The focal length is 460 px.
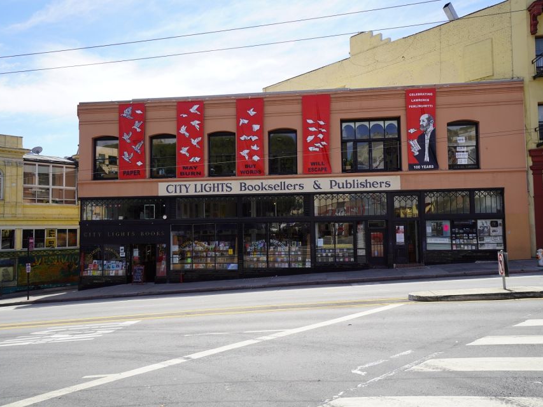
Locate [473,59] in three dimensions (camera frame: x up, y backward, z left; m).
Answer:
(7.66, -24.23, -10.75)

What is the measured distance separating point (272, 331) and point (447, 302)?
5105mm

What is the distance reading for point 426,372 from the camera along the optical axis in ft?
21.5

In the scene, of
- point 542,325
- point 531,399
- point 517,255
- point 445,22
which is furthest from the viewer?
point 445,22

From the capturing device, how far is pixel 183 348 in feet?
28.8

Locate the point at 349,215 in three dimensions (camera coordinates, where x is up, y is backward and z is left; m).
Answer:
(-0.57, -22.04, -3.74)

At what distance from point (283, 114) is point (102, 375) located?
1736 cm

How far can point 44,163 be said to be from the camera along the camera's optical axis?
31.7m

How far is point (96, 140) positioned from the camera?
24.2 metres

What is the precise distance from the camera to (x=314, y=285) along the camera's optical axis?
19.1 meters

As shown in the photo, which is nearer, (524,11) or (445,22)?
(524,11)

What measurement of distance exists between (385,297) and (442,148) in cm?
1098

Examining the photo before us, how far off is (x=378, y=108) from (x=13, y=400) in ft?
64.1

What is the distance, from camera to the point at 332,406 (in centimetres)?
556

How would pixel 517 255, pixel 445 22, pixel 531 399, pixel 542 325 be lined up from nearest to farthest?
pixel 531 399 < pixel 542 325 < pixel 517 255 < pixel 445 22

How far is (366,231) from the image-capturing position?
861 inches

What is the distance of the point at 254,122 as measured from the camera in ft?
74.9

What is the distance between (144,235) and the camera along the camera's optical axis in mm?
23288

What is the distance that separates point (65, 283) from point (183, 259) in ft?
43.8

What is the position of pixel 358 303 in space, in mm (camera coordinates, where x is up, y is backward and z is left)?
(-2801, -12780, -2420)

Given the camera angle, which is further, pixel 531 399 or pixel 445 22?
pixel 445 22

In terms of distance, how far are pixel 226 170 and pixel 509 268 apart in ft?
44.5

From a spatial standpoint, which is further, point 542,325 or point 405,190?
point 405,190
